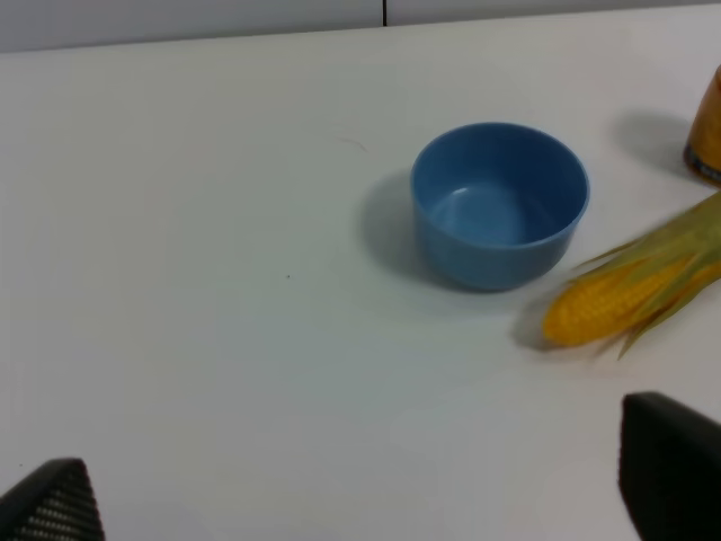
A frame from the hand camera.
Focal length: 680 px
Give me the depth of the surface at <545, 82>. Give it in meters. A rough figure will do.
0.61 m

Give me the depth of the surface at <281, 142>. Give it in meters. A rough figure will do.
0.56 m

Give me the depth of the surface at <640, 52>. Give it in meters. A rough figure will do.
0.63 m

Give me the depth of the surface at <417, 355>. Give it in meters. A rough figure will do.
0.43 m

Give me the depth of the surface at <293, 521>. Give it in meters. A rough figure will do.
0.36 m

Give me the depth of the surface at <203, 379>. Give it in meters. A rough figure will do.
0.42 m

